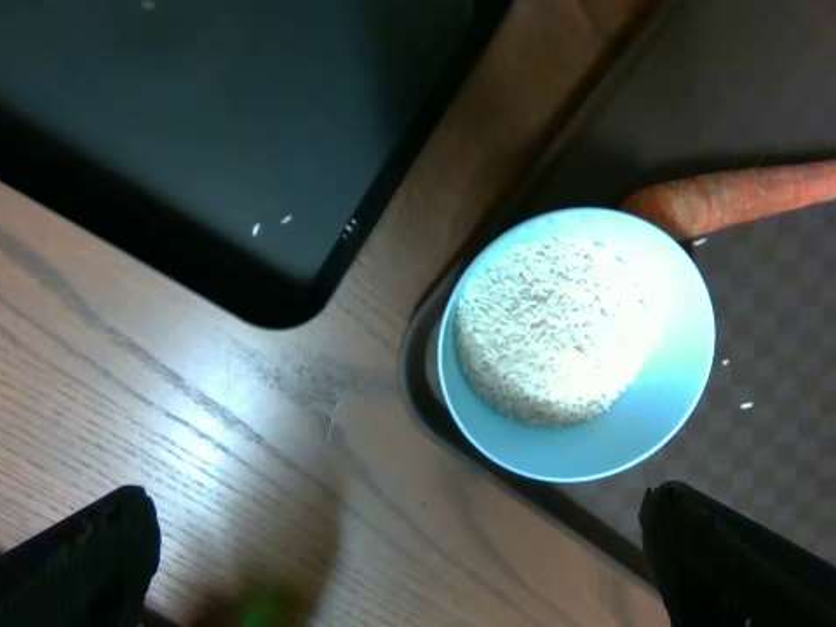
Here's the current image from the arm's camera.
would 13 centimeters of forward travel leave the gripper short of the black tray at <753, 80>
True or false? True.
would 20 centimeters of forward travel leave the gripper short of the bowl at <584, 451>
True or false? False.
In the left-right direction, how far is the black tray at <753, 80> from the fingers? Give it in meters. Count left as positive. -0.170
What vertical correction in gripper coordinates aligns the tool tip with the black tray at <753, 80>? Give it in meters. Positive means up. 0.055
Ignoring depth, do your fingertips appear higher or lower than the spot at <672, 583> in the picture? Higher.
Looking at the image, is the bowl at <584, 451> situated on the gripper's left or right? right
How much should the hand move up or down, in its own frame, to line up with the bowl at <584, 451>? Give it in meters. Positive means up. -0.101
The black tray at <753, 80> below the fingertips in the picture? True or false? False.
